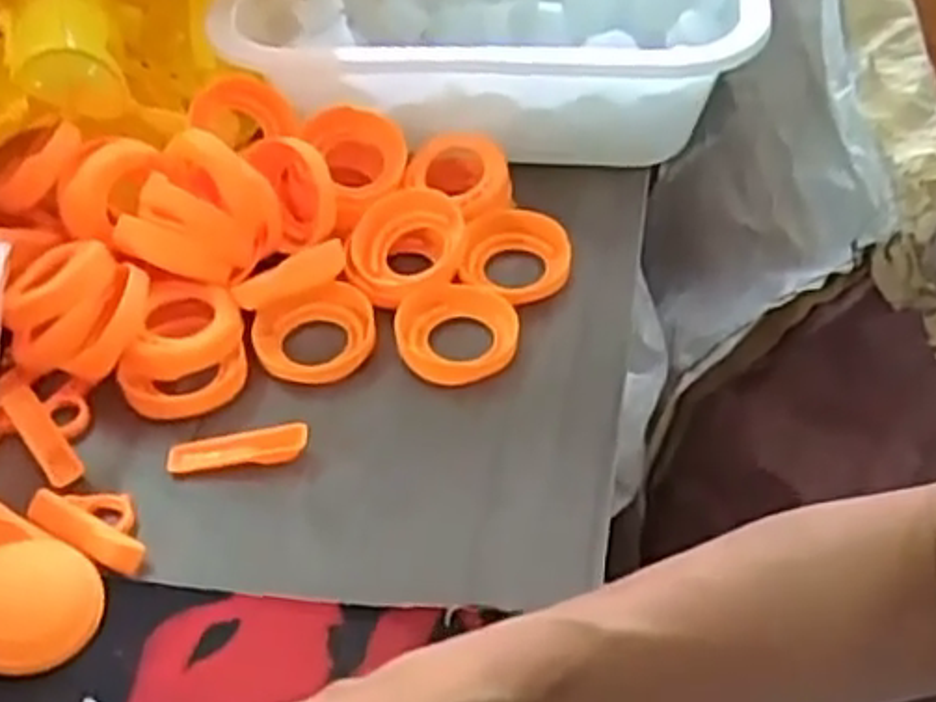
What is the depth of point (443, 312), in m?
0.537
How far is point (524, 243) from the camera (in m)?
0.566
